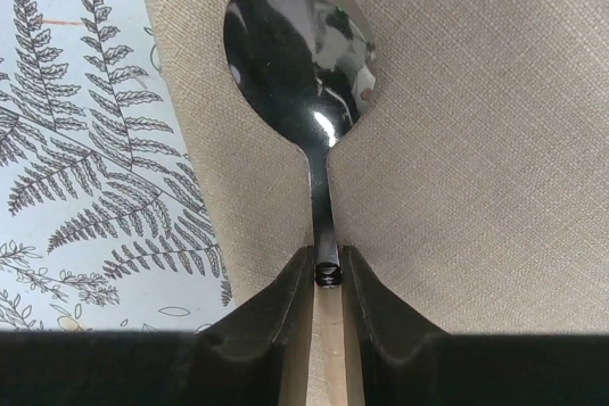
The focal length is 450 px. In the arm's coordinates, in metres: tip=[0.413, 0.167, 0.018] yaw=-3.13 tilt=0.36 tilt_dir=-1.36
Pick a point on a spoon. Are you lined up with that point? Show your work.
Spoon: at (299, 41)
Spot straight below the gripper: (327, 256)
Error right in the image ≈ -0.005 m
Error up in the image ≈ 0.070 m
Image right, in the arm's axes = (cos(yaw), sin(yaw)) = (cos(-3.13), sin(-3.13)) = (-1.000, -0.012)
Image up, in the arm's axes = (-sin(yaw), cos(yaw)) = (0.012, -1.000)
Move = error right × image right + error up × image up = -0.005 × (-1.000, -0.012) + 0.070 × (0.012, -1.000) = (0.006, -0.070) m
New position = tip + move = (0.413, 0.167) + (0.006, -0.070) = (0.419, 0.097) m
Length of the move = √(0.006² + (-0.070)²) = 0.070 m
Lined up (within 0.02 m)? 0.070 ≥ 0.02, so no
